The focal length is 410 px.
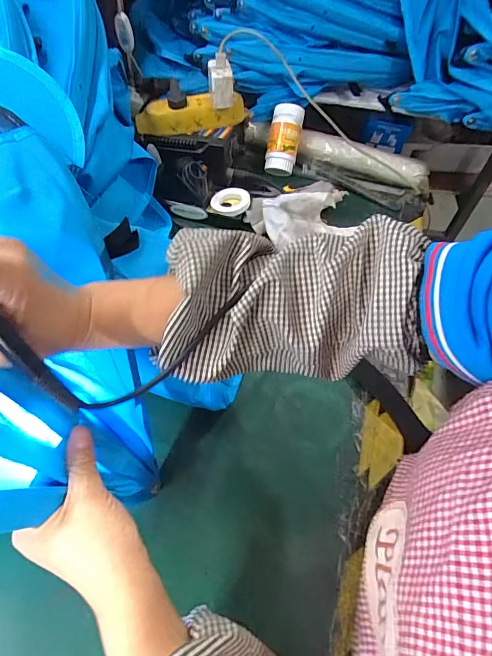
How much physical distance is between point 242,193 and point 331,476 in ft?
1.385

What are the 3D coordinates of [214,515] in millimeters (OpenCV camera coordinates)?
(-32, 182, 411)

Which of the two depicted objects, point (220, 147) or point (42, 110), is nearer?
point (42, 110)

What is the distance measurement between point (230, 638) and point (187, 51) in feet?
2.609

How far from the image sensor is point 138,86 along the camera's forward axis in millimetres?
726

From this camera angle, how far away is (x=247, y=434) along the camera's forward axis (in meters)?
0.453

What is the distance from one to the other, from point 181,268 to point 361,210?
48.0 cm

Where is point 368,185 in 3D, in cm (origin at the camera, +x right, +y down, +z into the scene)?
(20.9, -24.7, 70.3)

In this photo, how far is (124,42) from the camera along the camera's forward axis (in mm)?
612

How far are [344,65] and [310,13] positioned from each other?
0.099m

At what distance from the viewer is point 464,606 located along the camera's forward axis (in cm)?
19.7

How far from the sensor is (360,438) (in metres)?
0.458

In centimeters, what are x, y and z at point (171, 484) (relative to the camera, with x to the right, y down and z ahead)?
(-7.7, 15.8, 42.3)

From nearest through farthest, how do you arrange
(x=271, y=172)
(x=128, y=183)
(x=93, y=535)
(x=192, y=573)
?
(x=93, y=535) → (x=192, y=573) → (x=128, y=183) → (x=271, y=172)

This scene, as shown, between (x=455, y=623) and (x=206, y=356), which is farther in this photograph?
(x=206, y=356)

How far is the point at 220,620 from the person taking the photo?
26.9 cm

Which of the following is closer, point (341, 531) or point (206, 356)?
point (206, 356)

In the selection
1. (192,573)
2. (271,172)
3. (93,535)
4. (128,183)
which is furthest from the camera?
(271,172)

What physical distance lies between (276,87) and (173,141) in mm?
218

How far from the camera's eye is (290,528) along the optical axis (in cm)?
40.9

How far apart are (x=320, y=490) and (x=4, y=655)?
0.303 metres

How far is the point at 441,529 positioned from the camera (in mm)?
227

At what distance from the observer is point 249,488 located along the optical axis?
0.424 metres
